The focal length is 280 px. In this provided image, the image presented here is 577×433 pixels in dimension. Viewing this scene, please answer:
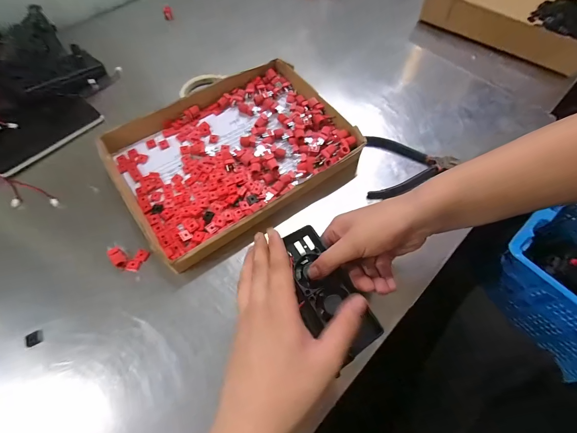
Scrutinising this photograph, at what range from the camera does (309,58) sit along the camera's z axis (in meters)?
0.77

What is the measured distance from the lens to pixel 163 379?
29.7cm

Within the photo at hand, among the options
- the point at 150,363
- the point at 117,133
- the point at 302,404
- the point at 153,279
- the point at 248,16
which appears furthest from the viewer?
the point at 248,16

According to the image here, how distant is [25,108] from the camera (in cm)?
45.9

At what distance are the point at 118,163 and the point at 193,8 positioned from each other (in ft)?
1.76

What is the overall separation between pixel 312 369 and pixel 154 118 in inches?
16.05

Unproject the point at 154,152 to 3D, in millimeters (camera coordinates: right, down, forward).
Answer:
(-200, -96, 424)

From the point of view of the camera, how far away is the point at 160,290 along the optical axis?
1.116 ft

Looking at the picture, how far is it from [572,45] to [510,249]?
369mm

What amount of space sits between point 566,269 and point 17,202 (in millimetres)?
1171

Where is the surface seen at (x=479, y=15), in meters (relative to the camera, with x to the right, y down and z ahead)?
(0.362, -0.381, 0.538)

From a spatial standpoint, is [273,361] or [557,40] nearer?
[273,361]

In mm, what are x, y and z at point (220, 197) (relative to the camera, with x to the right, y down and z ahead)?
(-92, -26, 386)

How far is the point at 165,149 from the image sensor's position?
0.43 m

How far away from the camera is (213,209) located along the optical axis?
0.38 meters

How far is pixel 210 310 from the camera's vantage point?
1.072ft

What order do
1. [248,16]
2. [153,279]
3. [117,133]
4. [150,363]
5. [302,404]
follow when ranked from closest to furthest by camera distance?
[302,404]
[150,363]
[153,279]
[117,133]
[248,16]

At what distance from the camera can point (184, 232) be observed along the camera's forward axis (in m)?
0.36

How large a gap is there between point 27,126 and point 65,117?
0.179 feet

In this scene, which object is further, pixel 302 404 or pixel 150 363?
pixel 150 363

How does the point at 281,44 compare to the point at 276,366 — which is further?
the point at 281,44

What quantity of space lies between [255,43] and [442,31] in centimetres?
45.7

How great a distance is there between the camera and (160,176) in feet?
1.33
